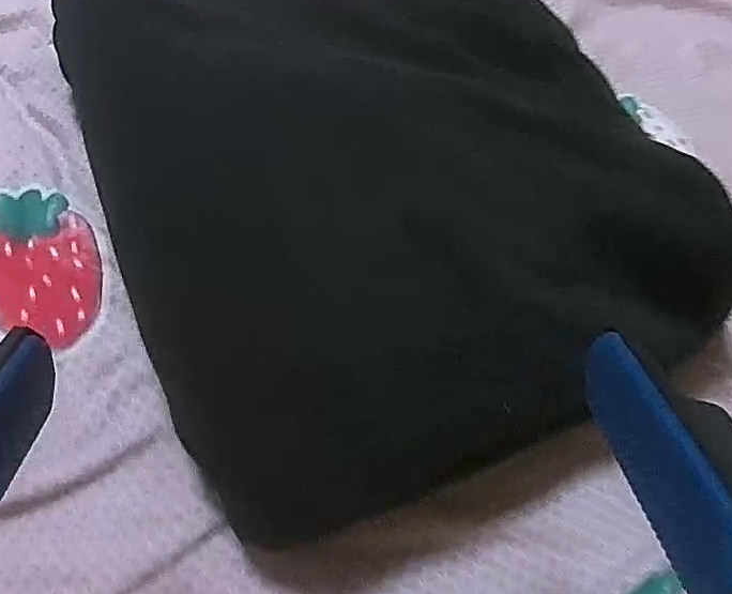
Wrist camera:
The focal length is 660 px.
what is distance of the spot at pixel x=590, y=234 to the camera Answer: 188 mm
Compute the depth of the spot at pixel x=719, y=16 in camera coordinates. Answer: 394 mm
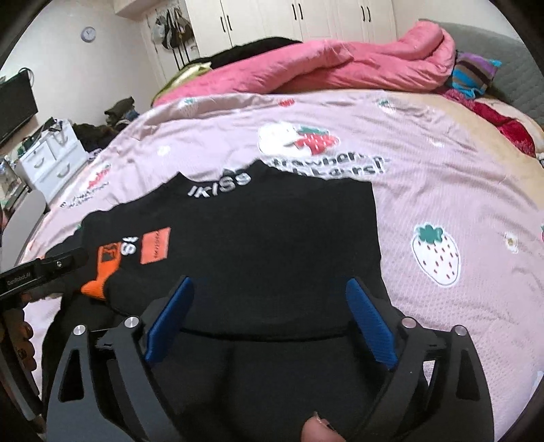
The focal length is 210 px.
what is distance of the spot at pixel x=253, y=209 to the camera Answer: 233 mm
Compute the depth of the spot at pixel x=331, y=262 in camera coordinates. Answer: 170 mm
